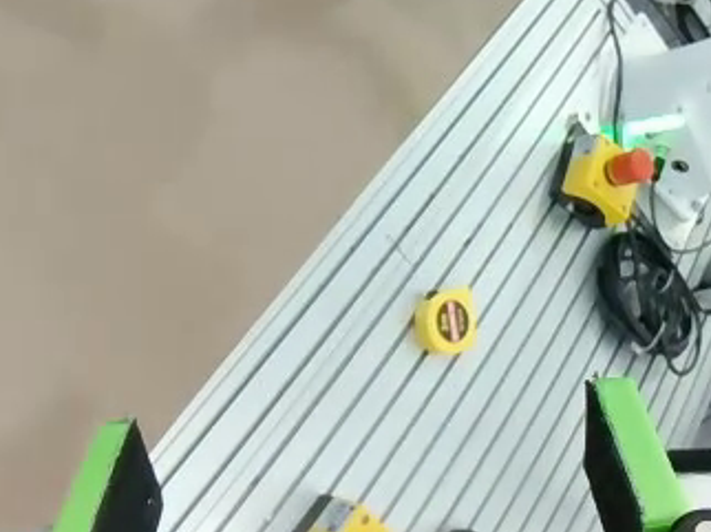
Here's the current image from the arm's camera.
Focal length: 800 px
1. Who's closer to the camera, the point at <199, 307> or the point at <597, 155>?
The point at <199, 307>
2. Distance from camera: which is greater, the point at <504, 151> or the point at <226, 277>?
The point at <504, 151>
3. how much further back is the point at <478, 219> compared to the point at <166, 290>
About 33.3 centimetres
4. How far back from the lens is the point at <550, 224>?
About 85.6 centimetres
